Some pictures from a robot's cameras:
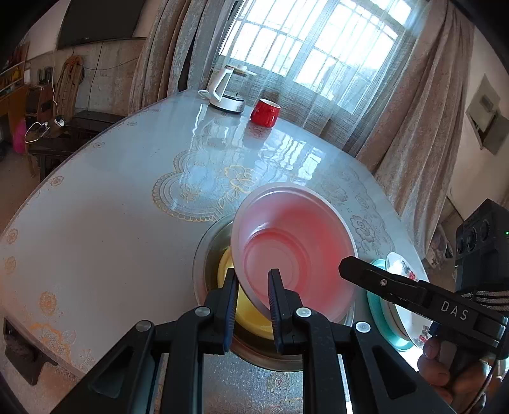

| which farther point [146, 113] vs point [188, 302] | point [146, 113] |
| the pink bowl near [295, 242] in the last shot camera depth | 7.3 inches |
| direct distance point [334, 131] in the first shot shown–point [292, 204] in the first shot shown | 45.1 inches |
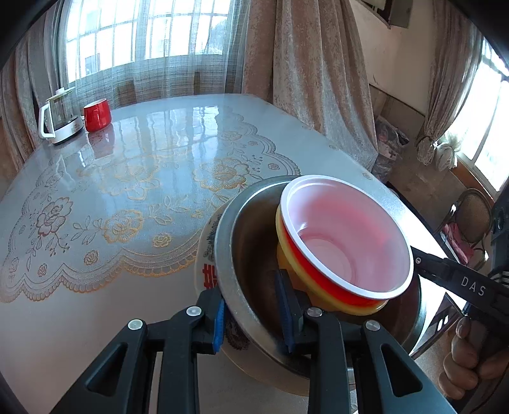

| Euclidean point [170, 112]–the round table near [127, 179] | 14.1 inches |
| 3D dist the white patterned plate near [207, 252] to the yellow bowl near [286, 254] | 2.3 inches |
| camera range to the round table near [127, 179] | 10.3 inches |
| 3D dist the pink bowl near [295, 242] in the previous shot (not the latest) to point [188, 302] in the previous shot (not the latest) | 4.8 inches |
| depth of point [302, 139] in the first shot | 28.2 inches |
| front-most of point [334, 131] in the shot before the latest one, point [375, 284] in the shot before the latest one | point [375, 284] in the shot before the latest one |
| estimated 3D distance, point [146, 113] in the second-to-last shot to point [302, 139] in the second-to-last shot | 22.8 inches |
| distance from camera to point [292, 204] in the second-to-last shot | 6.7 inches |
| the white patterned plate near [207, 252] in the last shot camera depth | 5.4 inches |
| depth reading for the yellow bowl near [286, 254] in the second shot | 4.3 inches |
